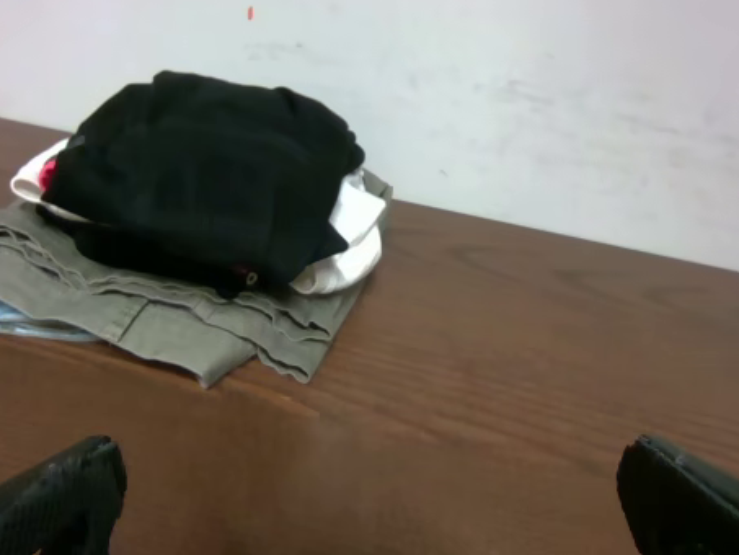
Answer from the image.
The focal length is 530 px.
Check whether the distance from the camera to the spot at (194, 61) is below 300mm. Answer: no
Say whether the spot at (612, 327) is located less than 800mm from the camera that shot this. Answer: yes
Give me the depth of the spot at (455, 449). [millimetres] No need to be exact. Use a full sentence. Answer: The z-distance from the camera to the spot at (455, 449) is 315mm.
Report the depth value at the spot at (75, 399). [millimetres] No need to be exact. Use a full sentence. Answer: The depth of the spot at (75, 399) is 300mm.
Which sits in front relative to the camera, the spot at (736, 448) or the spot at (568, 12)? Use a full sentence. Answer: Comparing how far the spot at (736, 448) and the spot at (568, 12) are from the camera, the nearer is the spot at (736, 448).
